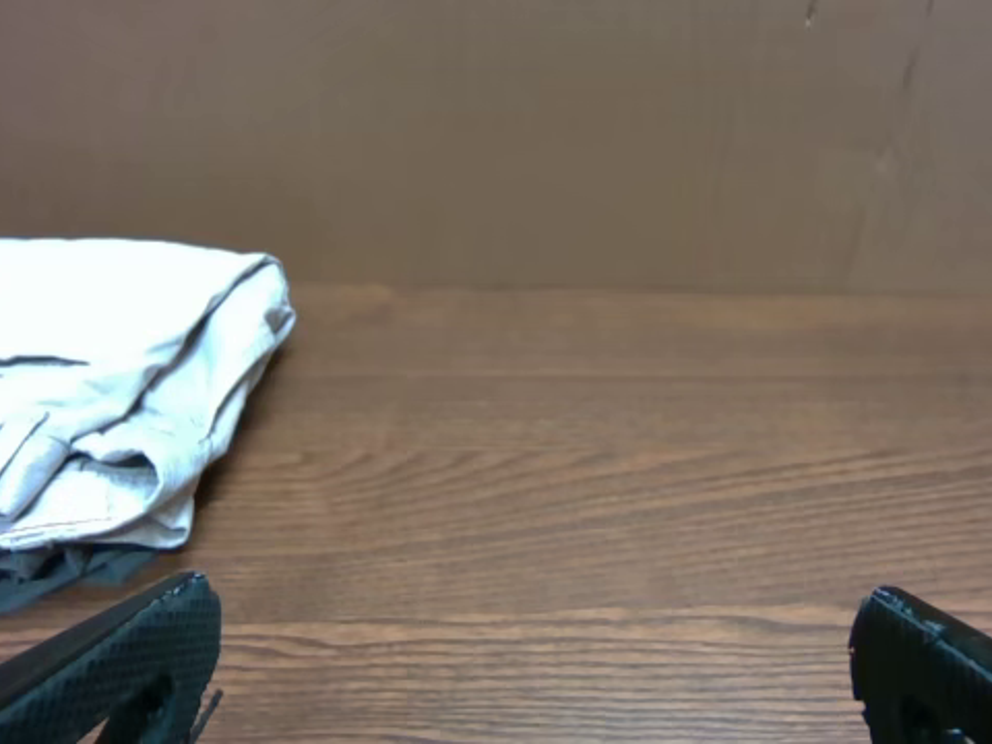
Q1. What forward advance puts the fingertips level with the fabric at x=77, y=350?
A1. 25.1 cm.

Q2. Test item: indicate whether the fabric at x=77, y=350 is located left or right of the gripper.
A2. Left.

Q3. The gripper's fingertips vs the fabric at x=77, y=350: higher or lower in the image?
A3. Lower.

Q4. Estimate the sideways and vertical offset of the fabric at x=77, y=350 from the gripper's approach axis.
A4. Left by 24.5 cm / down by 7.2 cm.

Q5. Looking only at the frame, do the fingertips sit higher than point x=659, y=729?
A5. Yes.

